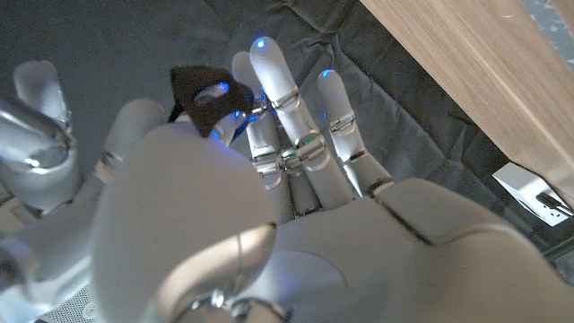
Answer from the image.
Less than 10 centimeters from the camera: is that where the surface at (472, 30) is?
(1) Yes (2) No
(2) No
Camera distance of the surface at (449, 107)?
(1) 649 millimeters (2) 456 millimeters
(2) 456 millimeters
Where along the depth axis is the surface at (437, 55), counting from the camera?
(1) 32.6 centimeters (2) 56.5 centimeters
(1) 32.6 centimeters
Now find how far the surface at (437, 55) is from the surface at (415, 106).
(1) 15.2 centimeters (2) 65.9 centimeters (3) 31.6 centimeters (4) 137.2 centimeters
(1) 15.2 centimeters
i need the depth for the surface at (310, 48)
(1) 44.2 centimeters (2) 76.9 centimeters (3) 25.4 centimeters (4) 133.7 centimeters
(1) 44.2 centimeters
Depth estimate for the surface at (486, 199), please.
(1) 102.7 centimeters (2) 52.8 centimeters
(2) 52.8 centimeters
